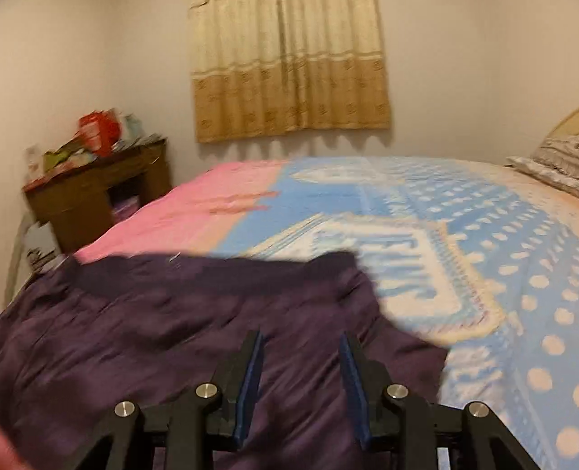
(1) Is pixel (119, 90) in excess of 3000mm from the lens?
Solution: nope
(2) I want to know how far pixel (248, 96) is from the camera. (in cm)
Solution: ~180.3cm
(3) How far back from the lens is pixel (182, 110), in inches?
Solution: ~76.7in
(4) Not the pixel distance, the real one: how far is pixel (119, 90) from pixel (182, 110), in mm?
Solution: ~760mm
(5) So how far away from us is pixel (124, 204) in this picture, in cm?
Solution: ~167.9cm
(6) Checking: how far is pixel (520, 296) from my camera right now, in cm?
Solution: ~24.4cm
